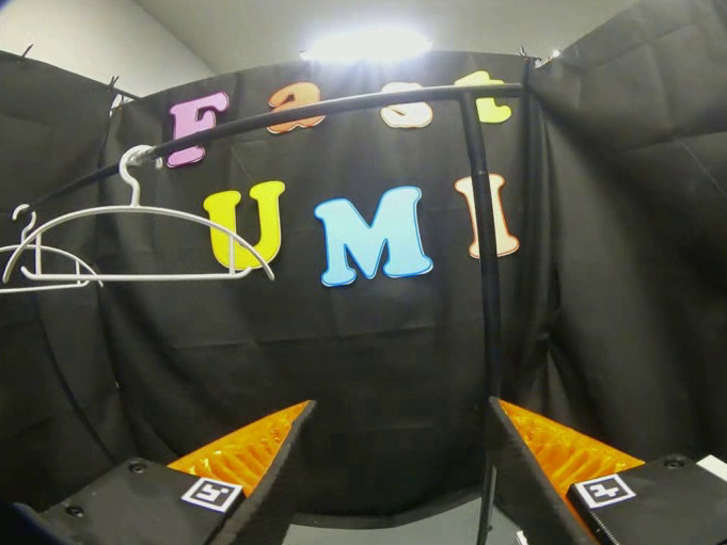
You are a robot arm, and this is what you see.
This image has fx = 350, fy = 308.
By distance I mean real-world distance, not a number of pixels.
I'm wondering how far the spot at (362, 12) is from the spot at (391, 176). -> 221.0 centimetres.
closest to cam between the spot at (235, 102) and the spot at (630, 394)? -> The spot at (630, 394).
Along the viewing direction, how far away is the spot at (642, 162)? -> 57.9 centimetres.
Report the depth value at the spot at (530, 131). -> 97.8 centimetres.
